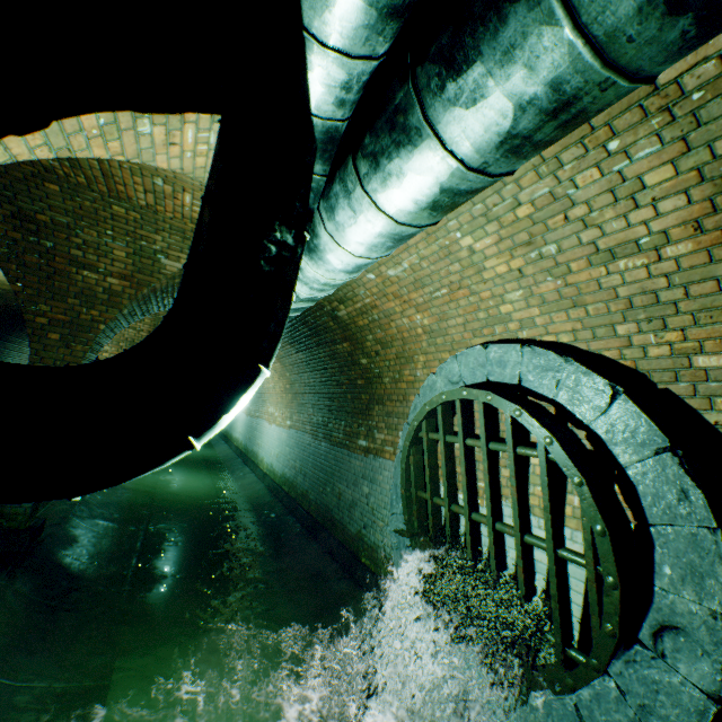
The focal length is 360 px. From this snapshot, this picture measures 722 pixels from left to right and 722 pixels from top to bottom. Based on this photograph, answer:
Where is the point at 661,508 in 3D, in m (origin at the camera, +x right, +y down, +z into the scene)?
(1.90, 0.93, 2.28)

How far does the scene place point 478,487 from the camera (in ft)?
13.1

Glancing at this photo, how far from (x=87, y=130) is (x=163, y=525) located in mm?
8067

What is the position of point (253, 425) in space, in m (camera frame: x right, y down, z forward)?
(-4.70, 2.83, 15.75)

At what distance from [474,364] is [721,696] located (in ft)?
8.69

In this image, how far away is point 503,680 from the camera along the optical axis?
3.09 m

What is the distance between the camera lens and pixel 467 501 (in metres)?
3.54

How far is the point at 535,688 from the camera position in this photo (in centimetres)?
284

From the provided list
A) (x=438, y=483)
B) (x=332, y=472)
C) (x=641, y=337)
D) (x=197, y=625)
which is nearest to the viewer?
(x=641, y=337)

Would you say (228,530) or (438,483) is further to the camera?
(228,530)

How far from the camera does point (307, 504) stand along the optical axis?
8.32m

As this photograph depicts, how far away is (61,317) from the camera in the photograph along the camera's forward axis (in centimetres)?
503

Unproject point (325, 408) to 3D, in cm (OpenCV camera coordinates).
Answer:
(-83, 112, 841)

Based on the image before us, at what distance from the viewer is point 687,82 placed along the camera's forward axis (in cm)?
173

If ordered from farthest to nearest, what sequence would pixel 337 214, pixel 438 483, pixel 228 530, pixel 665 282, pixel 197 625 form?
pixel 228 530, pixel 197 625, pixel 438 483, pixel 665 282, pixel 337 214

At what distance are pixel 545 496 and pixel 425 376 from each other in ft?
7.71

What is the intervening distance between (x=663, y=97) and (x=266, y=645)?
6.11 m

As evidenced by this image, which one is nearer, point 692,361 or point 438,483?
point 692,361

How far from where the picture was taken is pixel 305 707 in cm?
344

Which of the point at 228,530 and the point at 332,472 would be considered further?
the point at 228,530

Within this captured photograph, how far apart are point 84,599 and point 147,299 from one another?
4089mm

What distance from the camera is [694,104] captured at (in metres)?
1.77

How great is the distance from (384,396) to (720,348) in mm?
4243
